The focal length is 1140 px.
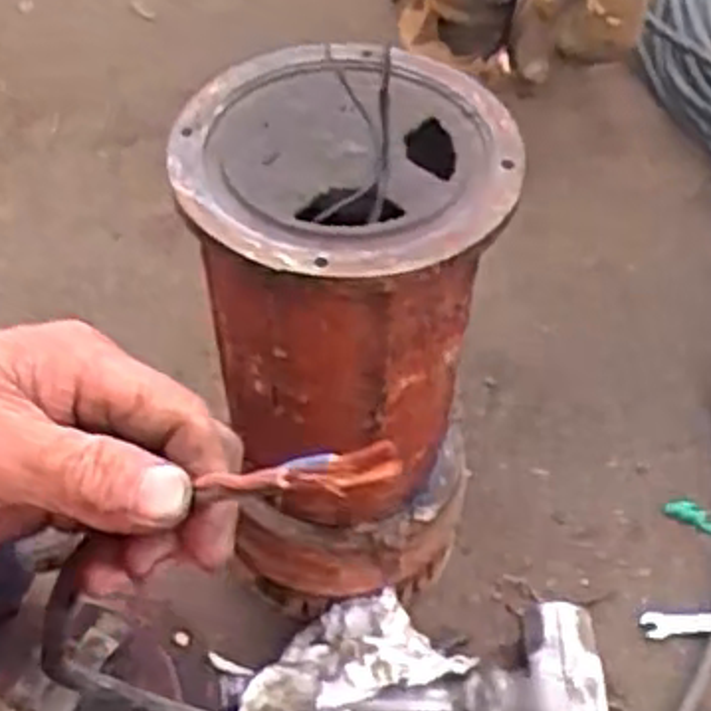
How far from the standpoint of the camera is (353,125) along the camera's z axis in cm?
62.5

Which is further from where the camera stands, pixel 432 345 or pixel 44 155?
pixel 44 155

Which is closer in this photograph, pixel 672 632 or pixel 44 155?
pixel 672 632

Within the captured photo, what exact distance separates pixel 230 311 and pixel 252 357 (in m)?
0.032

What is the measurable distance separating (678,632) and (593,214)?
433 millimetres

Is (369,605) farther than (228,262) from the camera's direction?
Yes

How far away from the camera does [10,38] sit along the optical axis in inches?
52.68

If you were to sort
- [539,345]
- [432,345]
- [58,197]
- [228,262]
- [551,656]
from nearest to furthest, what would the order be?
[228,262]
[432,345]
[551,656]
[539,345]
[58,197]

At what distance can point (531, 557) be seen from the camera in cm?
86.5

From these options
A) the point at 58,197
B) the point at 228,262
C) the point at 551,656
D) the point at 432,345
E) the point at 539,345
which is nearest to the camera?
the point at 228,262

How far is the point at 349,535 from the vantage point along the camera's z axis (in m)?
0.763

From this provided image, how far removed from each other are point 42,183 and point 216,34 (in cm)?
26.0

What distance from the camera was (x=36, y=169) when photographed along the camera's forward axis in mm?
1178

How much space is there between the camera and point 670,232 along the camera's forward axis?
42.91 inches

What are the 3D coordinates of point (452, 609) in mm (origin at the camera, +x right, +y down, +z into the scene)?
(72, 187, 845)

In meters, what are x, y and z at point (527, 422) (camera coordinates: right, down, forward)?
(0.143, 0.056, 0.949)

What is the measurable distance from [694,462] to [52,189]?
68.6 centimetres

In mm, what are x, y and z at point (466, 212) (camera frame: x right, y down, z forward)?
(56, -72, 574)

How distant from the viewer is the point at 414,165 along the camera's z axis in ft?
1.985

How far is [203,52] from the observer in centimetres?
123.2

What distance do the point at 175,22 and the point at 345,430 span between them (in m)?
0.783

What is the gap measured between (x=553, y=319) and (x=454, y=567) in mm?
272

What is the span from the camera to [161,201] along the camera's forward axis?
1164 mm
